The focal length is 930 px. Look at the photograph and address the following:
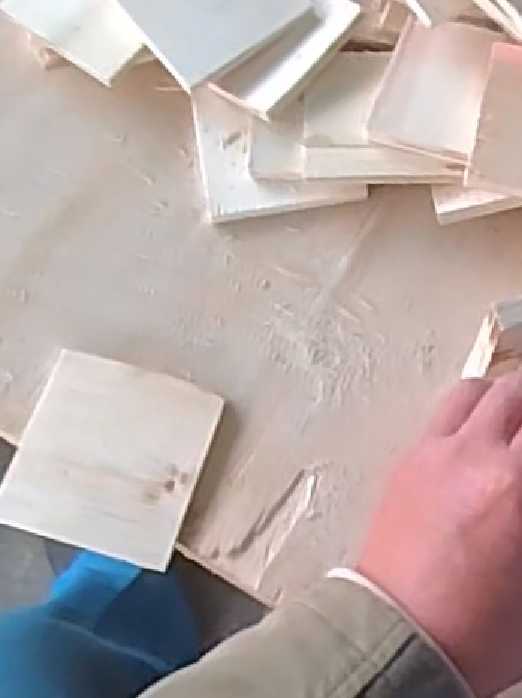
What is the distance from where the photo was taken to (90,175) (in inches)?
22.37

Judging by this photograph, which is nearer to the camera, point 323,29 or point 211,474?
point 211,474

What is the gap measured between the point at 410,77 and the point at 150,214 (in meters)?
0.175

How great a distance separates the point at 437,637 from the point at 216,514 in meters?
0.157

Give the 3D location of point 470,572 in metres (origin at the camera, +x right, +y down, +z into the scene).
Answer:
(0.079, 0.083, 0.353)

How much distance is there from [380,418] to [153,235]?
0.560 feet

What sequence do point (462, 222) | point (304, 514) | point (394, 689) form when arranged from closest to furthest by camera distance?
point (394, 689) → point (304, 514) → point (462, 222)

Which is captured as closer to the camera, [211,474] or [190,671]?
[190,671]

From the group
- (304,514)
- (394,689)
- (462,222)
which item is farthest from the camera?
(462,222)

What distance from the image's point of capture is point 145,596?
88.4cm

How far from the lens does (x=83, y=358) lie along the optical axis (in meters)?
0.511

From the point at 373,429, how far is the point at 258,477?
0.210 ft

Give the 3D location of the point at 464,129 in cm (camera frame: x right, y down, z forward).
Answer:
(11.6, -12.5, 51.6)

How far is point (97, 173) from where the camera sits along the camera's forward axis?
0.569 meters

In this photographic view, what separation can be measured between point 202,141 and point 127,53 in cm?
7.2

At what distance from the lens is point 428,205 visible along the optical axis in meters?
0.538

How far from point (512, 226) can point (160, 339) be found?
21.2 centimetres

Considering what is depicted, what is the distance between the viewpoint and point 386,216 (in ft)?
1.770

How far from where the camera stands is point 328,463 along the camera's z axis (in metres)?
0.487

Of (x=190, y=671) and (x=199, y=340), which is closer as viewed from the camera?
(x=190, y=671)

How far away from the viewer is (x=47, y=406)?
50.4 cm

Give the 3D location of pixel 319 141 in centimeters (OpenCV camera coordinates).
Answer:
(3.4, -12.2, 54.0)

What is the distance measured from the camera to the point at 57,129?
0.587 meters
